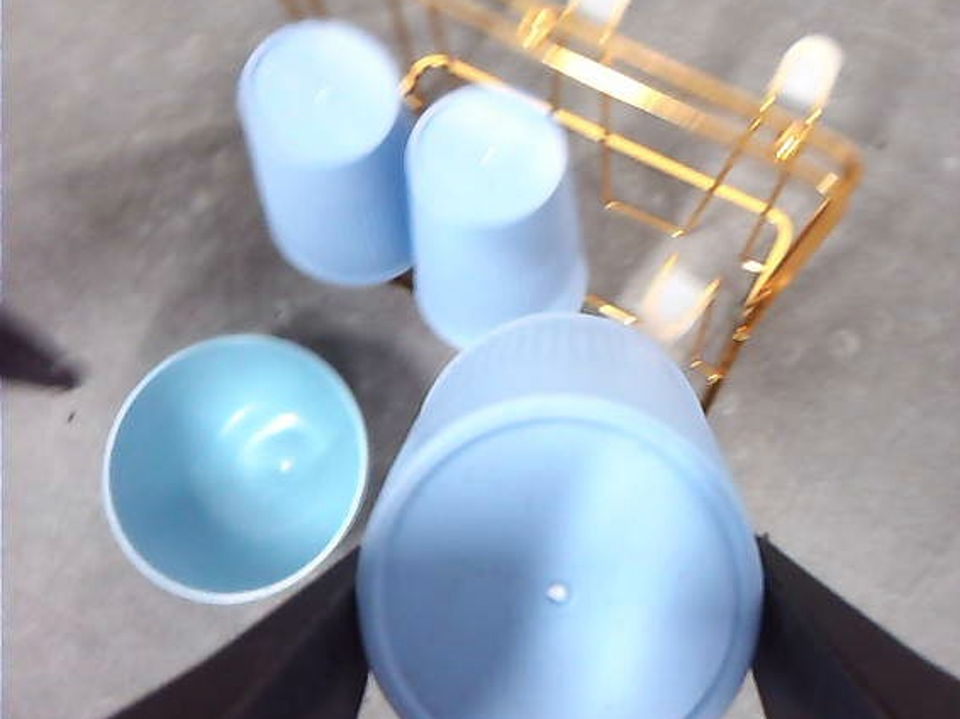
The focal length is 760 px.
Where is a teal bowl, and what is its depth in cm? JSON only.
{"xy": [240, 455], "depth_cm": 39.0}
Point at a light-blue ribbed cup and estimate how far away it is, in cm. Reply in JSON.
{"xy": [326, 124], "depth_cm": 27.4}
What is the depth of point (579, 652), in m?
0.106
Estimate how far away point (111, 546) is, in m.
0.396
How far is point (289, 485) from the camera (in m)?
0.389
